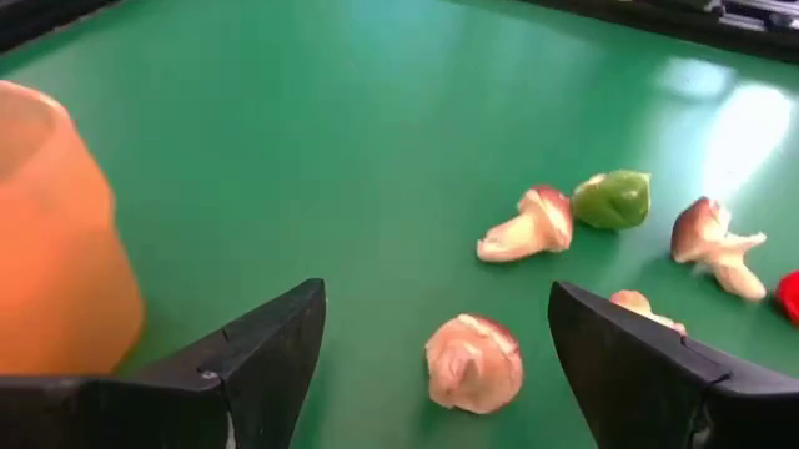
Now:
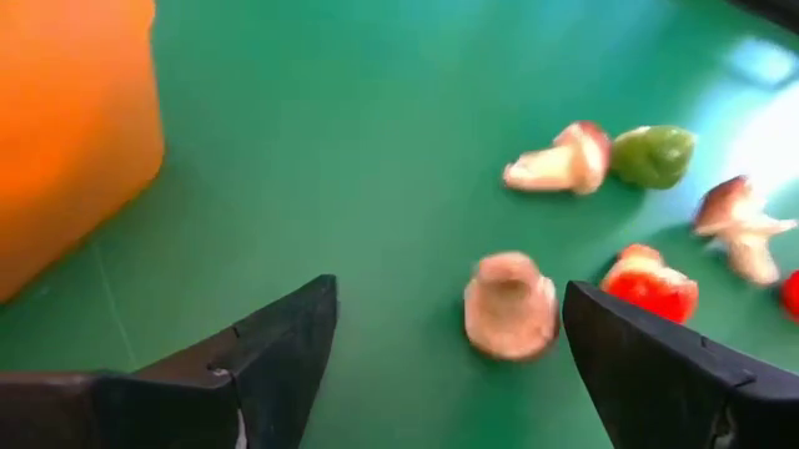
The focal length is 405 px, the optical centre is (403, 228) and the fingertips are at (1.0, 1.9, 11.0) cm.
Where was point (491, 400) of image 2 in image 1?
out of view
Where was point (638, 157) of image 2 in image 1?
[601, 204]
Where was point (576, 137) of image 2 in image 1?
[535, 202]
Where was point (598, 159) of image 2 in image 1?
[561, 218]
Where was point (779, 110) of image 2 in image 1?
[725, 121]
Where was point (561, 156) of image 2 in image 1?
[526, 223]
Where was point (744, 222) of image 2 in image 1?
[718, 243]
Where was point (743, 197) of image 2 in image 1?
[711, 218]
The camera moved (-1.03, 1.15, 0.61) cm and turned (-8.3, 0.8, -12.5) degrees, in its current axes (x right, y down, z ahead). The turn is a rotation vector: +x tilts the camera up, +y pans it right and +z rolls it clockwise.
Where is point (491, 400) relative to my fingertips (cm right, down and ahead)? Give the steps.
Match in image 1: out of view, so can't triangulate
Depth ≈ 10.4 cm
Right of the camera = (x - centre x) * depth / focal length = (491 - 403) * 10.4 / 405 = 2.3 cm
Down from the camera = (y - centre y) * depth / focal length = (400 - 228) * 10.4 / 405 = 4.4 cm
Offset = (right, down, depth) - fingertips = (2.3, 4.4, 10.4) - (1.0, 1.9, 11.0) = (1.3, 2.5, -0.6) cm
Between the fingers? no
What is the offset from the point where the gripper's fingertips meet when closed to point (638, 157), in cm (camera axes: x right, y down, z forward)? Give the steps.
Match in image 1: (601, 204)
Lens distortion: small
Without the rotation = (601, 204) rotated by (8.3, -0.8, 12.5) degrees = (603, 189)
Shift in x = 603 - 638 = -35 px
Pixels from centre = 603 - 403 = 200 px
Depth = (focal length * move right - pixels from centre * move ahead) / shift = (405 * (-1.03) - 200 * 0.61) / (-35) = (-417.15 - 122) / (-35) = -539.15 / (-35) = 15.4 cm
Right of the camera = (x - centre x) * depth / focal length = (638 - 403) * 15.4 / 405 = 8.9 cm
Down from the camera = (y - centre y) * depth / focal length = (157 - 228) * 15.4 / 405 = -2.7 cm
Offset = (right, down, depth) - fingertips = (8.9, -2.7, 15.4) - (1.0, 1.9, 11.0) = (7.9, -4.6, 4.4) cm
Between the fingers? no
